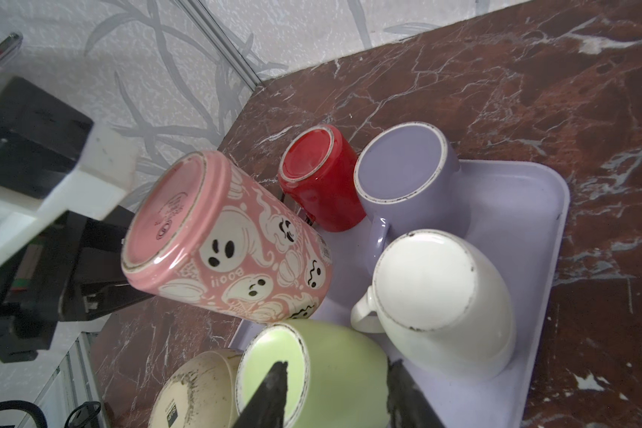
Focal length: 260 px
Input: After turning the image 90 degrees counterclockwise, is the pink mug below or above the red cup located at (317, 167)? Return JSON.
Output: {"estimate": "below"}
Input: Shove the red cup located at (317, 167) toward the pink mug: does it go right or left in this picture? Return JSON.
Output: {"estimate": "left"}
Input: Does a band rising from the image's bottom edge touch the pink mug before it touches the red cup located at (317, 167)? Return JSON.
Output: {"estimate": "yes"}
